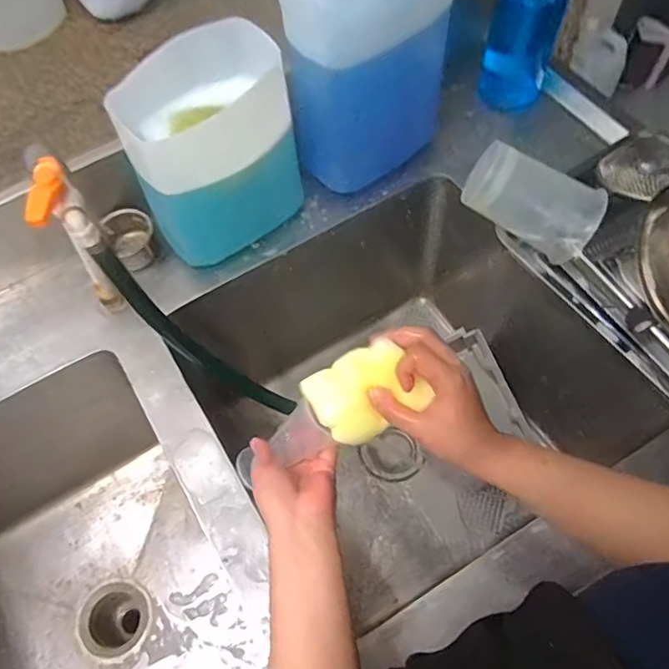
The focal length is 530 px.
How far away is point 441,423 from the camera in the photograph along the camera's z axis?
0.42 m

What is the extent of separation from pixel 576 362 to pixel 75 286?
706 millimetres

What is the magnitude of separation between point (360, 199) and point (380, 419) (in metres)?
0.42

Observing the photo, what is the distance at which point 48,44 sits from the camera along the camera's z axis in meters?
0.97

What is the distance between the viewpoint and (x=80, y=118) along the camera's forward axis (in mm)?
871

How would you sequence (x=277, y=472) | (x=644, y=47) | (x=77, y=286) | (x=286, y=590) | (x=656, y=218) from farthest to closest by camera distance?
(x=644, y=47)
(x=77, y=286)
(x=656, y=218)
(x=277, y=472)
(x=286, y=590)

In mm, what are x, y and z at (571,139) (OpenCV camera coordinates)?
(348, -278, 826)

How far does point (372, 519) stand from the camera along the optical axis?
0.83 meters

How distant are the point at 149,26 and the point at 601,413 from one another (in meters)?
0.96

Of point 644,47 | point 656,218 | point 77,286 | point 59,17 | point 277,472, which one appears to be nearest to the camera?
point 277,472

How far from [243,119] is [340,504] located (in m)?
0.57

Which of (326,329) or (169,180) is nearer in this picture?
(169,180)

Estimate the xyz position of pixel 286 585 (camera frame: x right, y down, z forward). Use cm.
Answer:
(-3.6, 19.0, 38.0)

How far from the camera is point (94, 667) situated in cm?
73.3

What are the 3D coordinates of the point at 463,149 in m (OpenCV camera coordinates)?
(0.185, -0.258, 0.804)

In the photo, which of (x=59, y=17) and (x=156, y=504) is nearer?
(x=156, y=504)

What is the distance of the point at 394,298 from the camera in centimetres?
103.5

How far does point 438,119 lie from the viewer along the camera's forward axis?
77.9 centimetres

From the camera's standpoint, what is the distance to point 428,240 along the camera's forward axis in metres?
0.88

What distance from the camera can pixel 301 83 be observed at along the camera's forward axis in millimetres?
704

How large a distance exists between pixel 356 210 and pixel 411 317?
0.31m

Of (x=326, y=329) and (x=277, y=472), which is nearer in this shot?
(x=277, y=472)

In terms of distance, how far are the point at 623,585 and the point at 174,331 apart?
1.608 feet
